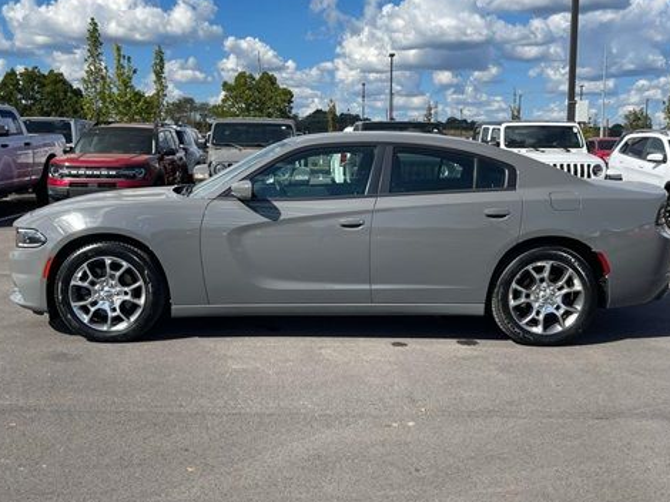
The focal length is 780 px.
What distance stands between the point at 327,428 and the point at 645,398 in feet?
6.55

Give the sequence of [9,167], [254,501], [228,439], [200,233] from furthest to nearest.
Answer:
[9,167], [200,233], [228,439], [254,501]

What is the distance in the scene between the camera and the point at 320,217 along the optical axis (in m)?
5.62

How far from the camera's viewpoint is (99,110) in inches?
1505

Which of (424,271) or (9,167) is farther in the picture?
(9,167)

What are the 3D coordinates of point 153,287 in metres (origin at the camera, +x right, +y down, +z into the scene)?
(-1.33, 0.27, 5.65)

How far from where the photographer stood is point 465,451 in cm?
394

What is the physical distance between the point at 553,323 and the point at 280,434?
261 cm

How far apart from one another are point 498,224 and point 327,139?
142 cm

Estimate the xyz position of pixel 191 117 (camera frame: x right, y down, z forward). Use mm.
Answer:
(-10561, -9824, 56820)

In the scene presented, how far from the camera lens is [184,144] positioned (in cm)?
1920

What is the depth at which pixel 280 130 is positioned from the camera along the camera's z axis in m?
15.3

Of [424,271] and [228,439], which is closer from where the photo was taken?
[228,439]

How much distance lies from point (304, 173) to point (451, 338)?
1.70 meters

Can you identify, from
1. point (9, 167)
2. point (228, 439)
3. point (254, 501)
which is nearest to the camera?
point (254, 501)

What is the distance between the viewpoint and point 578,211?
577cm

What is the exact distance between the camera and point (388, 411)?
4.46 m

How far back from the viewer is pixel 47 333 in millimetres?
5987

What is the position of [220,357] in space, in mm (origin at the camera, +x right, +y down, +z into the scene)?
(-804, 744, 5431)

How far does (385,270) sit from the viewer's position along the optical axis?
5669 mm

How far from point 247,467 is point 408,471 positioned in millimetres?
772

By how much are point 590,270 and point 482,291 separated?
837mm

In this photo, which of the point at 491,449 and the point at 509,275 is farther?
the point at 509,275
